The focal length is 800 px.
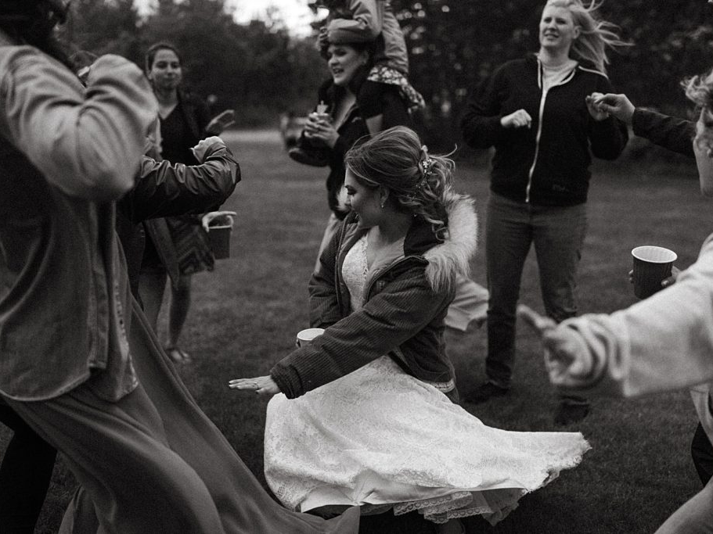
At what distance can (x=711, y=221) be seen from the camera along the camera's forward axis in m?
10.8

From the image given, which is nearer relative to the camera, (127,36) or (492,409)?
(492,409)

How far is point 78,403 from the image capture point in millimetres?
2053

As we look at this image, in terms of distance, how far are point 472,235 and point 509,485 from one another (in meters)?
1.00

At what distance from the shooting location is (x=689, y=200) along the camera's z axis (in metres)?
12.9

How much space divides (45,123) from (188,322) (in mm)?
4796

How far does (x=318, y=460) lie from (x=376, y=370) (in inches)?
16.8

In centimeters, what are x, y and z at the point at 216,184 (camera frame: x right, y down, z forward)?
(-44, -26, 254)

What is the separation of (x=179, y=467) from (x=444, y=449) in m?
1.24

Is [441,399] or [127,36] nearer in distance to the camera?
[441,399]

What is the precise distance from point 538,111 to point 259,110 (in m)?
32.1

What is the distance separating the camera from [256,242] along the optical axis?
943cm

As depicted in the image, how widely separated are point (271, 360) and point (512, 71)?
248cm

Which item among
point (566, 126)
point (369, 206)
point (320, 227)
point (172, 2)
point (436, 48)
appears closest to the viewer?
point (369, 206)

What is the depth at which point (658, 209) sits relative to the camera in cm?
1202

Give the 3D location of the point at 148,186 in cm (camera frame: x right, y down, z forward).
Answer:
(-65, -25, 249)

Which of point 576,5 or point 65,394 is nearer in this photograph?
point 65,394

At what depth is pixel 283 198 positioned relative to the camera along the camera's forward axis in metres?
13.2

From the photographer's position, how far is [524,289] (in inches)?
288

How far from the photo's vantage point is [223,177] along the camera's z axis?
8.37 feet

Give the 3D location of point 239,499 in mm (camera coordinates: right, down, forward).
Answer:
(-379, 756, 2606)

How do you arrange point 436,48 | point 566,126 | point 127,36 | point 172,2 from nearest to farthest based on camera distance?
point 566,126
point 436,48
point 127,36
point 172,2

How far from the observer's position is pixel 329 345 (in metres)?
3.04
